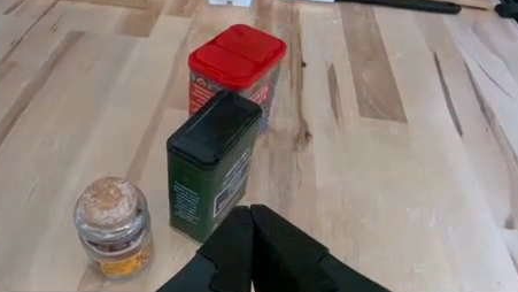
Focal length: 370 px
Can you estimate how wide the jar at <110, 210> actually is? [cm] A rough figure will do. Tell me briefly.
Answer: To grasp the jar at <110, 210>, the gripper must open about 4 centimeters.
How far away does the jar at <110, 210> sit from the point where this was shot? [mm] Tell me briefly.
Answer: The estimated depth of the jar at <110, 210> from the camera is 192 millimeters.
